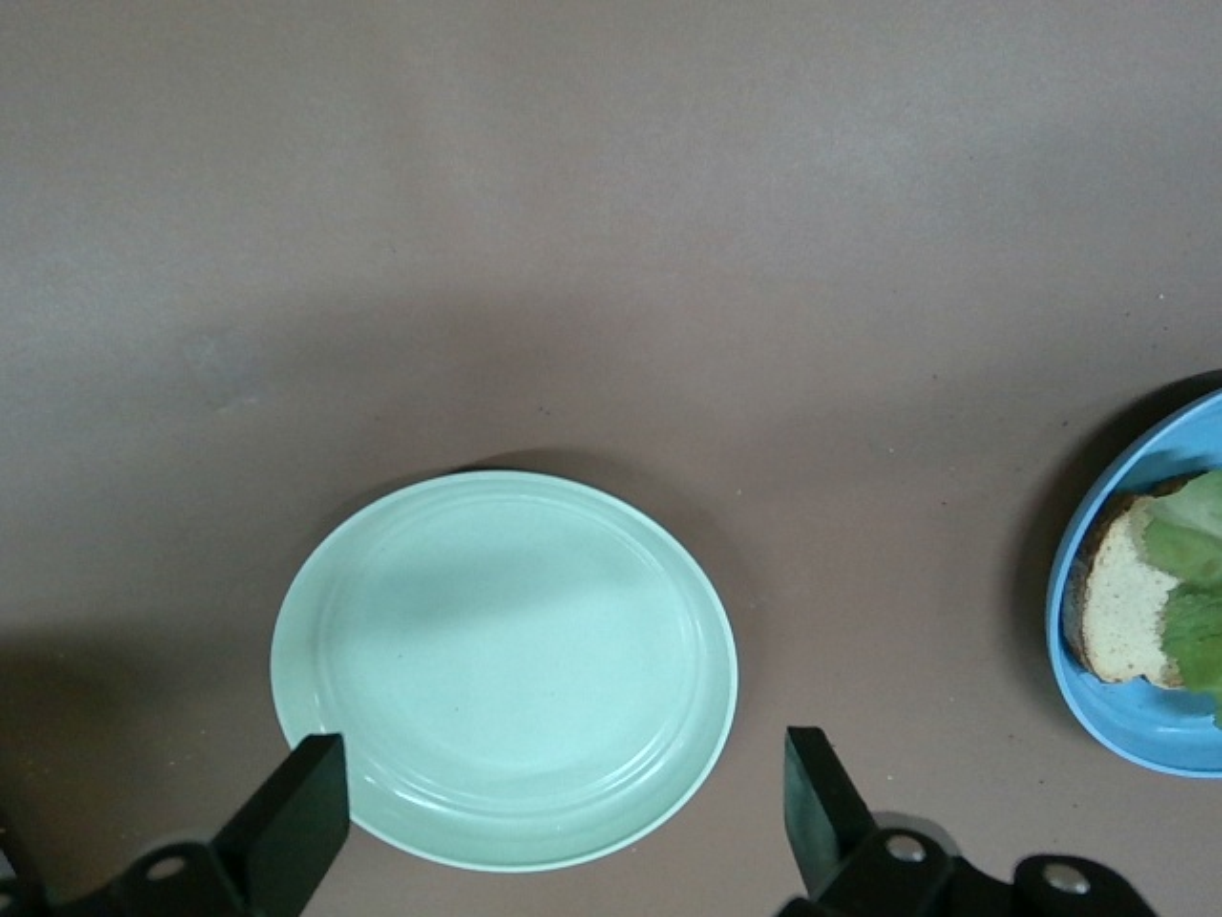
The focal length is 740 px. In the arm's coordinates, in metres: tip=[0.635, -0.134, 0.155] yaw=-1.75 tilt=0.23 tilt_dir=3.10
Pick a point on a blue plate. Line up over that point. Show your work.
Blue plate: at (1138, 711)
Spot straight below the gripper: (580, 507)
Offset right in the picture ≈ 0.265 m
Offset up in the picture ≈ -0.116 m
Picture right, in the arm's axes = (cos(yaw), sin(yaw)) = (cos(-1.75), sin(-1.75)) = (-0.178, -0.984)
Picture up, in the arm's axes = (-sin(yaw), cos(yaw)) = (0.984, -0.178)
Move = offset right × picture right + offset up × picture up = 0.265 × (-0.178, -0.984) + (-0.116) × (0.984, -0.178) = (-0.161, -0.240) m
Target = tip + move = (0.635, -0.134) + (-0.161, -0.240) = (0.474, -0.374) m
Length of the move = √((-0.161)² + (-0.240)²) = 0.289 m
Already lined up (within 0.02 m)? 0.289 ≥ 0.02, so no
